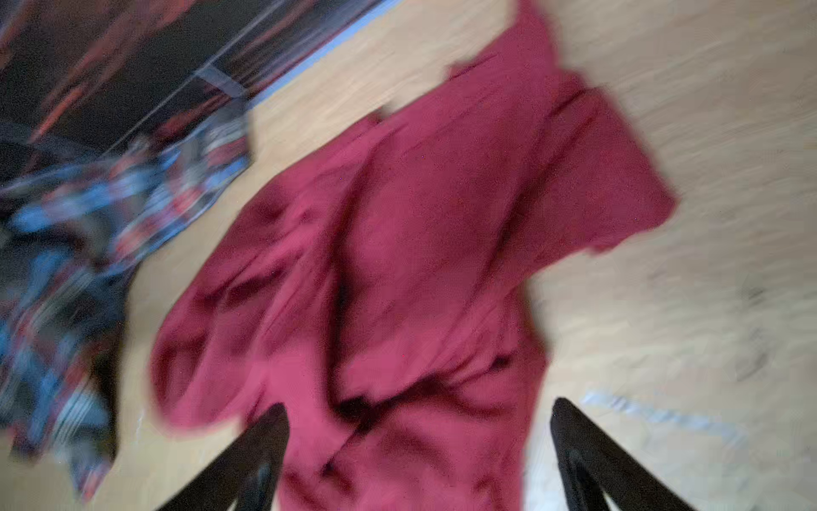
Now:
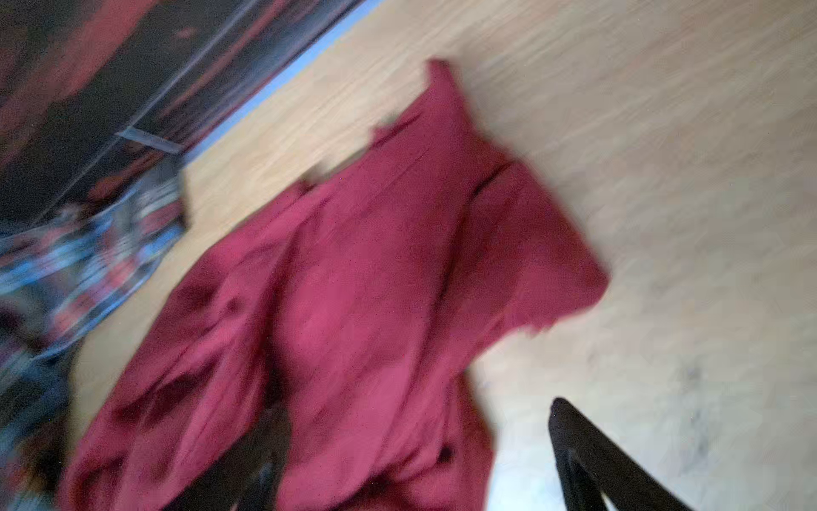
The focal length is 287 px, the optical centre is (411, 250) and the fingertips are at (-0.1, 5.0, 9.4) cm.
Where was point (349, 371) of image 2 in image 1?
[415, 277]
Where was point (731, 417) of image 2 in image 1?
[792, 332]
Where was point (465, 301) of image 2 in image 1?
[531, 219]
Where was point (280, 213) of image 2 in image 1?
[353, 140]
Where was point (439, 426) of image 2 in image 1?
[495, 335]
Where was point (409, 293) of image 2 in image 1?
[478, 209]
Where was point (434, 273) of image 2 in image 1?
[503, 191]
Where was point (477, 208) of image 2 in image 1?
[550, 133]
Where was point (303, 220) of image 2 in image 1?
[378, 144]
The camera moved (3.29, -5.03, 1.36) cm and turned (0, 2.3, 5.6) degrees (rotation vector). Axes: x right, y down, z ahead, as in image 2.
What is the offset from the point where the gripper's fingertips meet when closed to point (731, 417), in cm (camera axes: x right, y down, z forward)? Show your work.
In image 1: (792, 332)
Lens distortion: small
Without the rotation = (792, 332) rotated by (0, -2.3, -5.6) degrees = (768, 293)
Disparity in y = 293 - 417 = -124 px
Pixels from centre = 293 - 250 = 43 px
Depth = (focal length * move down - pixels from centre * move ahead) / disparity = (287 * (-5.03) - 43 * 1.36) / (-124) = (-1443.61 - 58.48) / (-124) = -1502.09 / (-124) = 12.1 cm
Right of the camera ~ 13.6 cm
Down from the camera ~ 6.6 cm
From the fingertips = (right, down, depth) - fingertips = (13.6, 6.6, 12.1) - (-0.1, 5.0, 9.4) = (13.7, 1.6, 2.7) cm
Between the fingers? no
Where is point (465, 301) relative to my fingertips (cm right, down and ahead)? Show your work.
In image 1: (531, 219)
Lens distortion: small
Without the rotation = (531, 219) rotated by (0, -2.3, -5.6) degrees = (514, 209)
Disparity in y = 209 - 301 = -92 px
Pixels from centre = 209 - 250 = -41 px
Depth = (focal length * move down - pixels from centre * move ahead) / disparity = (287 * (-5.03) - (-41) * 1.36) / (-92) = (-1443.61 - (-55.76)) / (-92) = -1387.85 / (-92) = 15.1 cm
Right of the camera ~ 2.8 cm
Down from the camera ~ 2.5 cm
From the fingertips = (right, down, depth) - fingertips = (2.8, 2.5, 15.1) - (-0.1, 5.0, 9.4) = (2.9, -2.5, 5.7) cm
Between the fingers? no
